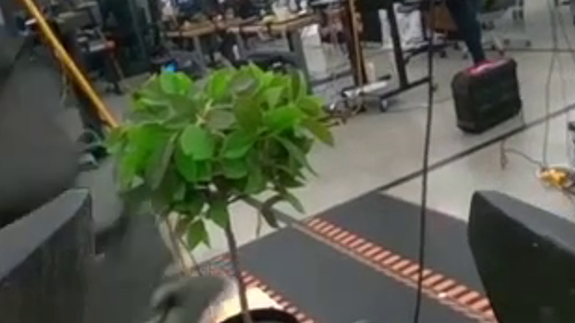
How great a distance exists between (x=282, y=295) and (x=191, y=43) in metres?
3.427

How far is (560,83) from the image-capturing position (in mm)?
4645

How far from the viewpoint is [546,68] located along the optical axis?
5.064 m

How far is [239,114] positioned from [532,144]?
3.605 m

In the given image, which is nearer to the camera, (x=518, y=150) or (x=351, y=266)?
(x=351, y=266)

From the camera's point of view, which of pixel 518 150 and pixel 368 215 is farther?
pixel 518 150

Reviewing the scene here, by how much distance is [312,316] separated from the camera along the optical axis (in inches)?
97.64

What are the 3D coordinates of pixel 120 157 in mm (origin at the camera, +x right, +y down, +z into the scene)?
(-165, -4, 581)

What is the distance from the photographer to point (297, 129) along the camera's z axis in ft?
1.961

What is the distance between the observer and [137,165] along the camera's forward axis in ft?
1.844

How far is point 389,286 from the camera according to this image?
2589 mm

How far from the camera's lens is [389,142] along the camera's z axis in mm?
4448

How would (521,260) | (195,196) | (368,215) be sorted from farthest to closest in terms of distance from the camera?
(368,215), (195,196), (521,260)

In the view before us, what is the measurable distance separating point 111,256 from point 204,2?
5.519 meters

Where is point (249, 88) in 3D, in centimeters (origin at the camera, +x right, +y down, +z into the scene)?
(-3.9, -7.2, 58.5)

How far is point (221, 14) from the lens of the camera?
554.5 centimetres

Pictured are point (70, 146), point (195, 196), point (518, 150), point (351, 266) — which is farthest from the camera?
point (518, 150)

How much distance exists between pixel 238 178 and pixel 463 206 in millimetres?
2804

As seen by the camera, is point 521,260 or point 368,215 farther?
point 368,215

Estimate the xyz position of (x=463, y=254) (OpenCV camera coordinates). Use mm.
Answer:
(758, 399, 2737)

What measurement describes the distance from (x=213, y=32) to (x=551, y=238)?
5634mm

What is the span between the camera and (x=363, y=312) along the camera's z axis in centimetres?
244.9

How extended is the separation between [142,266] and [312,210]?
3.249m
